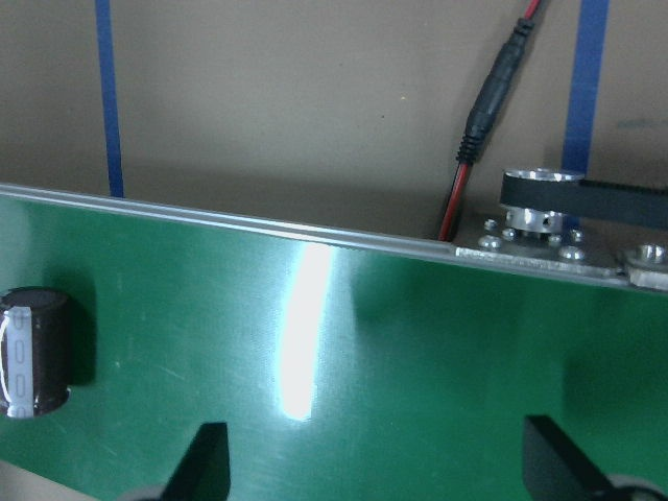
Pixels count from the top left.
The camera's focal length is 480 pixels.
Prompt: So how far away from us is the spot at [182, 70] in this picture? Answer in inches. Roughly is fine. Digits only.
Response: 10

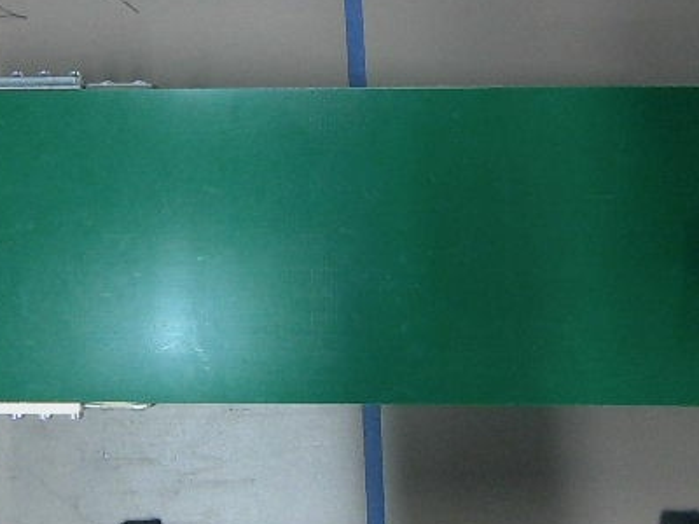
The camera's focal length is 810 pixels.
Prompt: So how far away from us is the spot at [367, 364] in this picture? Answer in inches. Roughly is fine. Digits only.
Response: 15

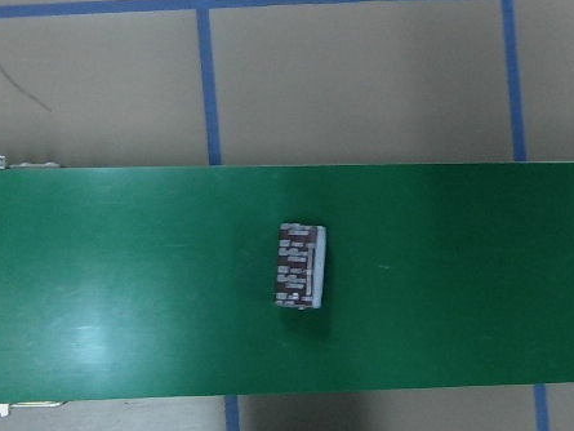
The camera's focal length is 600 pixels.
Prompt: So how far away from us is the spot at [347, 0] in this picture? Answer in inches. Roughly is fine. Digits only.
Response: 19

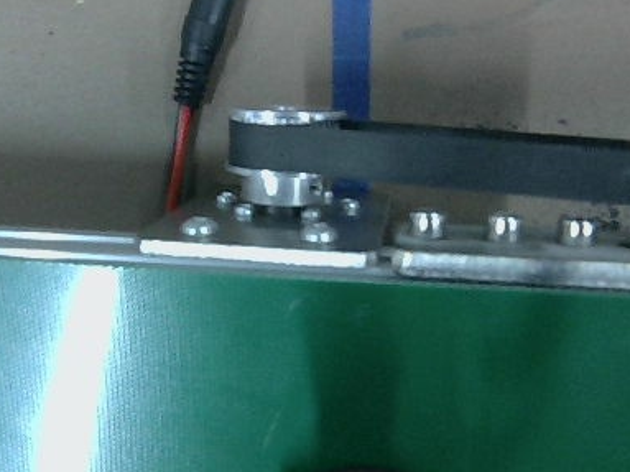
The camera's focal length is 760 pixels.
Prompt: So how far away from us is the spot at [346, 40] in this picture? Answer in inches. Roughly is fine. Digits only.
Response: 8

